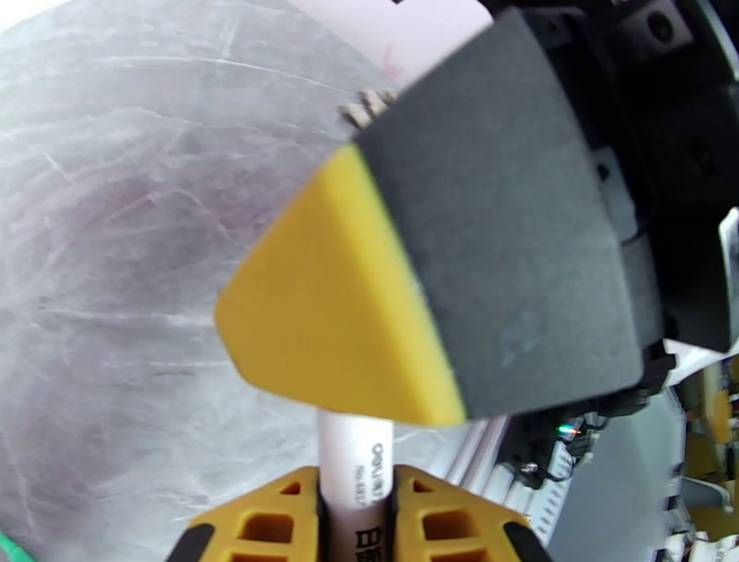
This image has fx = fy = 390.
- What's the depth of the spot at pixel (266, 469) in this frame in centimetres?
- About 21.4 cm.
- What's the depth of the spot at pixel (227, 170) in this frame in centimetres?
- About 29.1 cm.
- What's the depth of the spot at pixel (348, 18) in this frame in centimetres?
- About 49.9 cm.
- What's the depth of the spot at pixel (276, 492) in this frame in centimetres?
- About 7.5 cm.
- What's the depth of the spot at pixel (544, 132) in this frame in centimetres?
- About 3.9 cm.
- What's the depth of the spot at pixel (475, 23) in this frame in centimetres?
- About 43.2 cm.
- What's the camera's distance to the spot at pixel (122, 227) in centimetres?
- About 22.8 cm.
